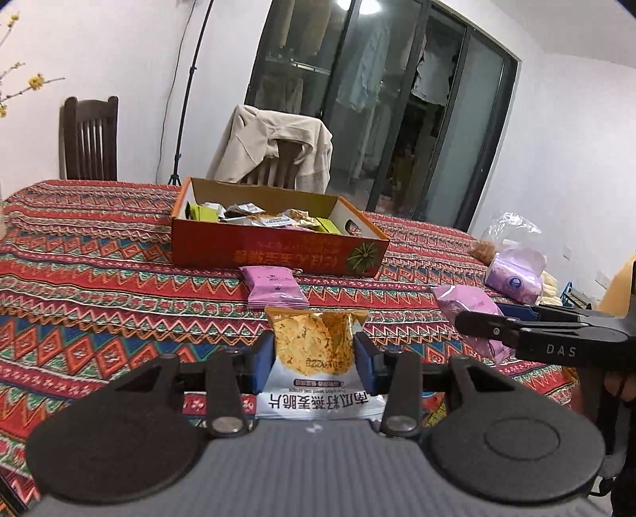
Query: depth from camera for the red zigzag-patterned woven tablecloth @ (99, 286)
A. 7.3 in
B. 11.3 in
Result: B
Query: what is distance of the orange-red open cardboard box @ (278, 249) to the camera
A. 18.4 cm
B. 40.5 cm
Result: B
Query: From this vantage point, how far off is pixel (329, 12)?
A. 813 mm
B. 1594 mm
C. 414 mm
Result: B
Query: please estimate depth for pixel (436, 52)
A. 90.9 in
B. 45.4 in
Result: A
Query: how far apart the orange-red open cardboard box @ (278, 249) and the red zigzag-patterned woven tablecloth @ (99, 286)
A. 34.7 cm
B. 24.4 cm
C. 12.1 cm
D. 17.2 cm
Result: B
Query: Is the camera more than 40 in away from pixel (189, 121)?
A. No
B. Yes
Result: B
